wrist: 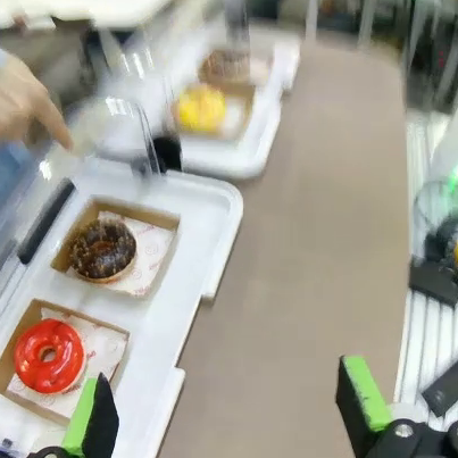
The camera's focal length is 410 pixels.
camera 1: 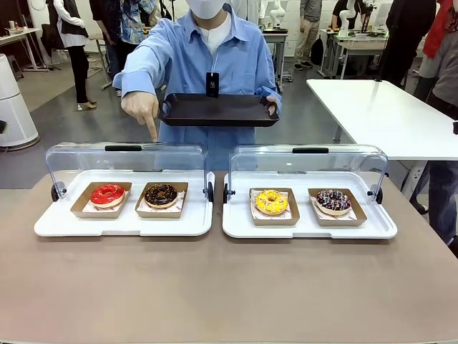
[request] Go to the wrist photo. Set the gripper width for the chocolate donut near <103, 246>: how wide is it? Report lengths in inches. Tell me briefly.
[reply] 3.6 in or so.
